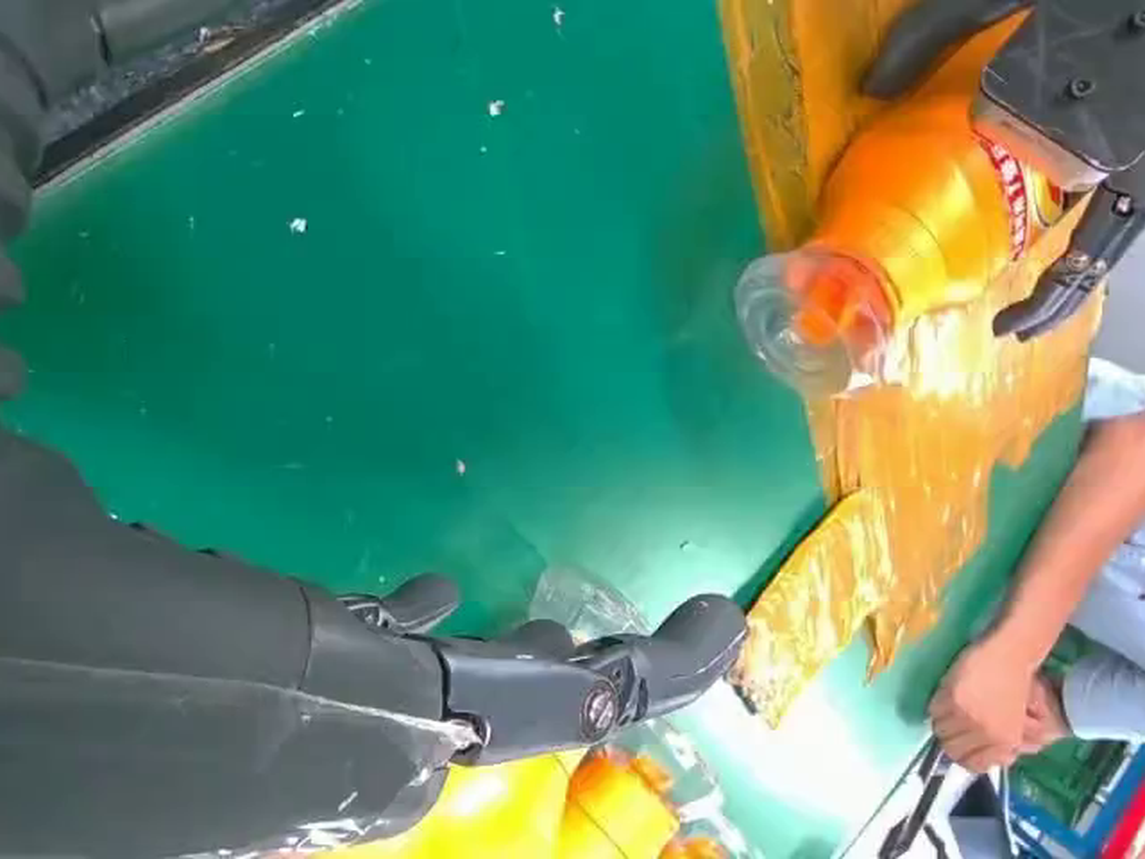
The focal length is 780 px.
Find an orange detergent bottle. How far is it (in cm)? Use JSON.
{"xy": [938, 206], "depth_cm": 27.8}
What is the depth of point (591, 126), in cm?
23.4
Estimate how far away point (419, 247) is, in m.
0.213
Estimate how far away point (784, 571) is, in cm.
40.9
